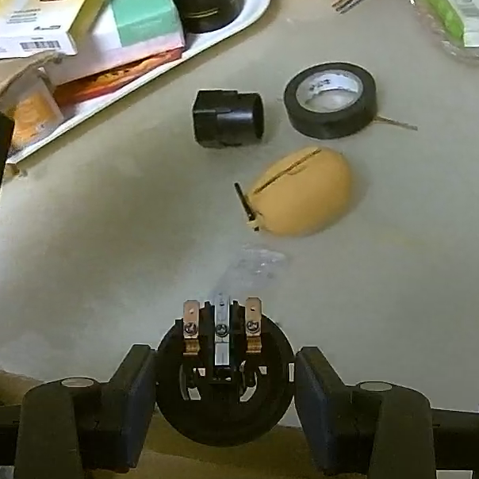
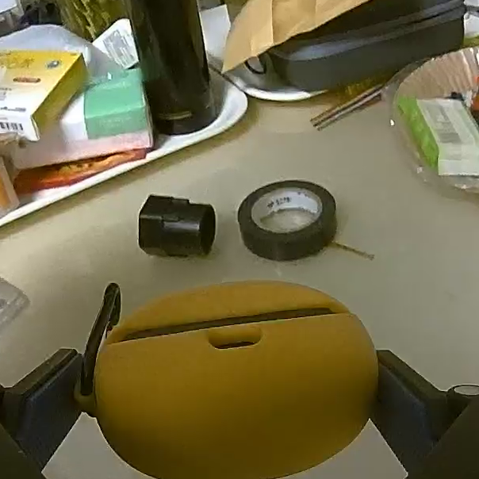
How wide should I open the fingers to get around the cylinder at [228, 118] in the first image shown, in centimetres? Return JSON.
{"value_cm": 5.3}
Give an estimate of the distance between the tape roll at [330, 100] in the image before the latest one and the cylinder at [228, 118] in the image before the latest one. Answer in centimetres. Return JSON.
{"value_cm": 8.8}
